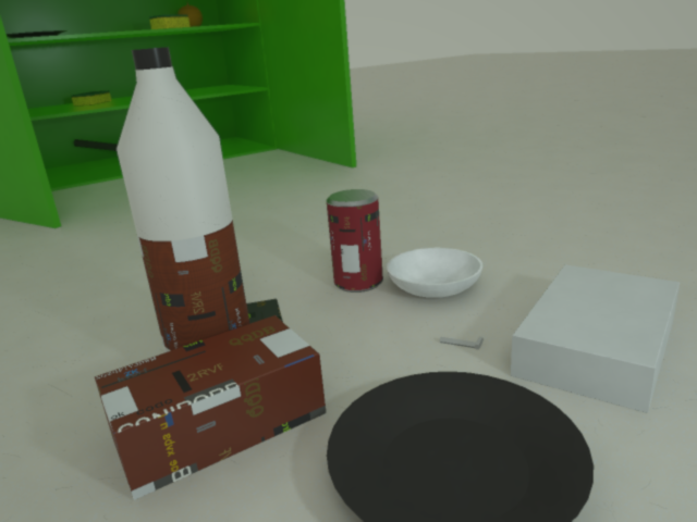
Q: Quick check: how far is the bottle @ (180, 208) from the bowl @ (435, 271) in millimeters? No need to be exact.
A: 379
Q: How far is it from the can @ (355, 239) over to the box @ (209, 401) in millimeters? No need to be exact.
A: 314
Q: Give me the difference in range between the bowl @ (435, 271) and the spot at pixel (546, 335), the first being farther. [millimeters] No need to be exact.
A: 244
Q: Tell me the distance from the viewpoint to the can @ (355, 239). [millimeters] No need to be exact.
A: 681
